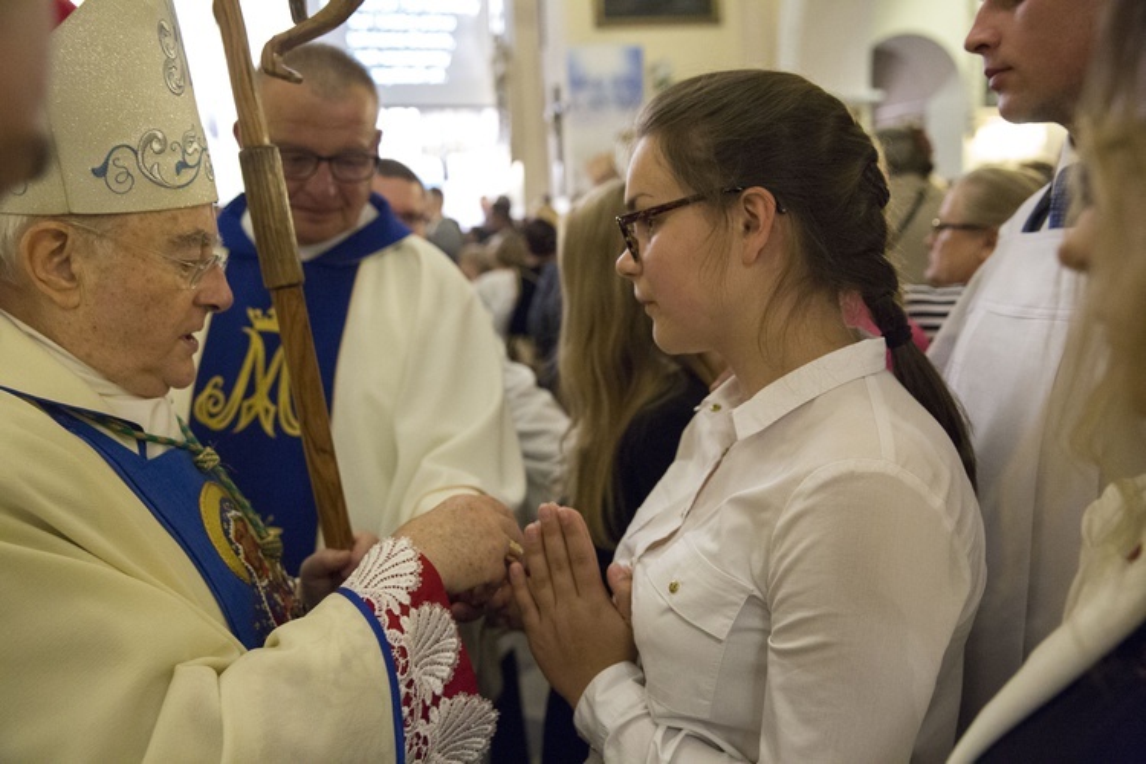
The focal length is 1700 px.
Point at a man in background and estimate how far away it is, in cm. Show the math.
Position in the image: (359, 329)
Edge pixels: (300, 49), (391, 530)
Size in pixels = sqrt((391 - 300)^2 + (530 - 49)^2) = 490 px
Physical size ≈ 50.0 cm
Distance from the camera = focal length * physical size / size in pixels = 1700 * 50.0 / 490 = 173.5 cm
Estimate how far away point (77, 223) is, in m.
1.317
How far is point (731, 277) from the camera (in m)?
1.300
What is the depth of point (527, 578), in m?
1.415
